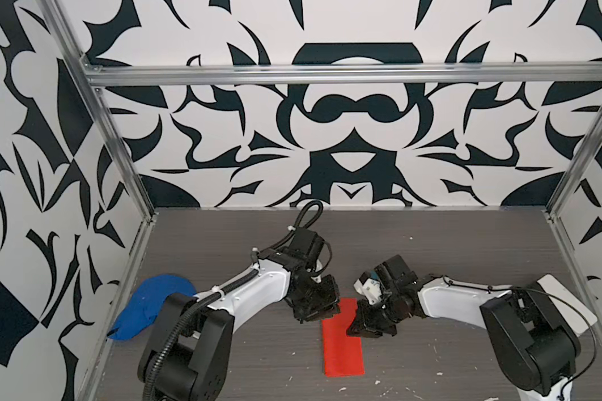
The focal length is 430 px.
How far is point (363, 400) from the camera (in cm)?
89.5
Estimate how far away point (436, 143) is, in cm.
112.4
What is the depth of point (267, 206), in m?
1.289
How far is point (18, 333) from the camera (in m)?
0.796
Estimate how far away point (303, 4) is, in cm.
86.2
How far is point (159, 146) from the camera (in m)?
1.125
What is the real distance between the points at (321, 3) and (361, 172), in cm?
44.0
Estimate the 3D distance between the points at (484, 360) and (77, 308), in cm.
86.1
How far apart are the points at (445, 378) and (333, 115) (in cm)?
67.2
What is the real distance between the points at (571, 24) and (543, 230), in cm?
54.2
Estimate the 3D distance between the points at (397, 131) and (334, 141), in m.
0.163
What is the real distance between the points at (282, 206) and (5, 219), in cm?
68.5
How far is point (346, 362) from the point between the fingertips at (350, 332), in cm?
7.3
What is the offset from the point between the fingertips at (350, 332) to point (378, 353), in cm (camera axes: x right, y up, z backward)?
6.4, -4.2, 2.8
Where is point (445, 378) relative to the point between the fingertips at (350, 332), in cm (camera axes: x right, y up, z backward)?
20.3, -8.6, 6.7
